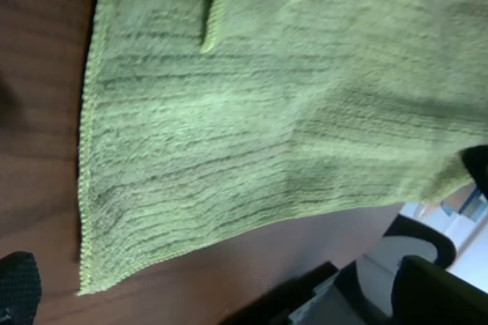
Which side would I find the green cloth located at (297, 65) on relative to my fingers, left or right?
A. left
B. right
B. right

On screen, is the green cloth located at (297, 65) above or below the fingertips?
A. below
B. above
B. above

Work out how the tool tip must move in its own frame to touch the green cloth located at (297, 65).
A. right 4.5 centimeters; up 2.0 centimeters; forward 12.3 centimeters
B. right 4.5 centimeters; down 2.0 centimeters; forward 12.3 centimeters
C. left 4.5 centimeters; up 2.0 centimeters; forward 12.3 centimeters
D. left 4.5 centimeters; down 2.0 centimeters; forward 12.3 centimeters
A. right 4.5 centimeters; up 2.0 centimeters; forward 12.3 centimeters

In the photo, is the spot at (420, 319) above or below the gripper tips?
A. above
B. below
B. below

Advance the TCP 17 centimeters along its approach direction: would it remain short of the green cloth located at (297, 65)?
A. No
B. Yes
A. No

